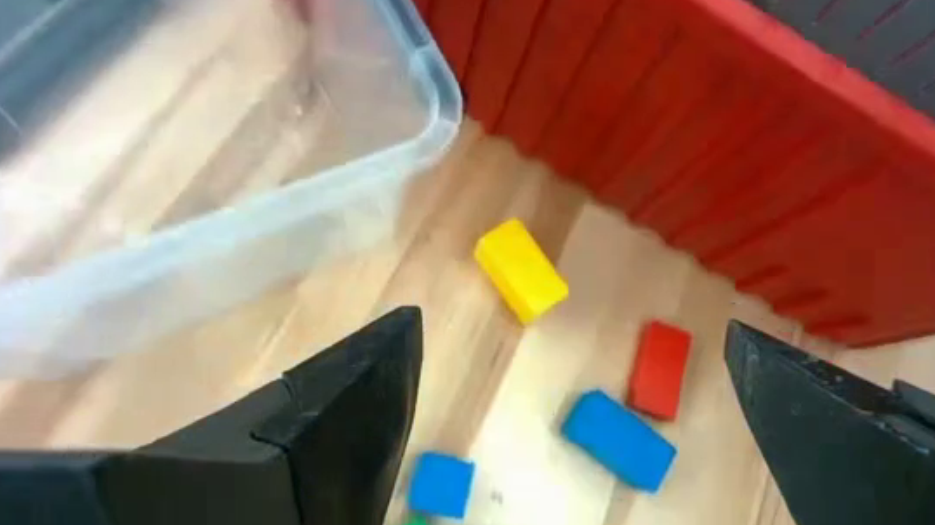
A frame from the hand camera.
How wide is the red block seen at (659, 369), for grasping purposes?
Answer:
Just about 0.035 meters.
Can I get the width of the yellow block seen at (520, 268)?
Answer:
That'd be about 0.040 meters.
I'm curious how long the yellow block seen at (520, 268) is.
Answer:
Approximately 0.062 meters.
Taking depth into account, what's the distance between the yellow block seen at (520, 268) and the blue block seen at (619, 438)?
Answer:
Looks like 0.118 meters.
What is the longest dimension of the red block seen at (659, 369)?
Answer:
I'd put the red block seen at (659, 369) at 0.062 meters.
